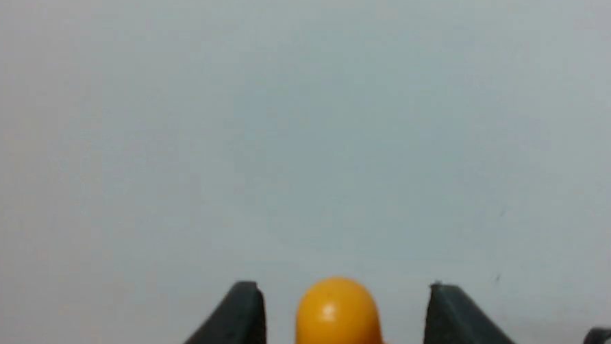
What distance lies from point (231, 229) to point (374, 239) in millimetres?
95

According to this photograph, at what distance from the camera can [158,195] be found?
1.355 feet

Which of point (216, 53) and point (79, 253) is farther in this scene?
point (79, 253)

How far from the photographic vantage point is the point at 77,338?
0.504 m

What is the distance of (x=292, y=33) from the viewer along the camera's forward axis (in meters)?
0.339

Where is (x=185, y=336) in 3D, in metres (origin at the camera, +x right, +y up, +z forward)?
(-0.091, -0.126, 0.476)

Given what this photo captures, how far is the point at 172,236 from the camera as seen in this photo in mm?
428

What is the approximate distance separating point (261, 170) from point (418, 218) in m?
0.102

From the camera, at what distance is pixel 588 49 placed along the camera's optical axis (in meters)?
0.310

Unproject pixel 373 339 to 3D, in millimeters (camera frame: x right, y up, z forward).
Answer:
(11, -27, 99)

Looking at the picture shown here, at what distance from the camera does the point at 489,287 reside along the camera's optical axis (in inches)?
15.42

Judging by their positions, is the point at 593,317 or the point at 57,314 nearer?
the point at 593,317

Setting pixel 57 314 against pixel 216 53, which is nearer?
pixel 216 53

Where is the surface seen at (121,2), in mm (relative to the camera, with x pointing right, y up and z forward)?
(-102, 95, 353)

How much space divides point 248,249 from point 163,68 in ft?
0.434

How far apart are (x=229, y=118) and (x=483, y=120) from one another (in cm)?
14.8

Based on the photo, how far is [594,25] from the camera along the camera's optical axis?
0.304m

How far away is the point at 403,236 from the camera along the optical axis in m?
0.388

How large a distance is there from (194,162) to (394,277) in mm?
150

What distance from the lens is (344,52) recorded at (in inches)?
13.30

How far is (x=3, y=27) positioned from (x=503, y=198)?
0.312 metres
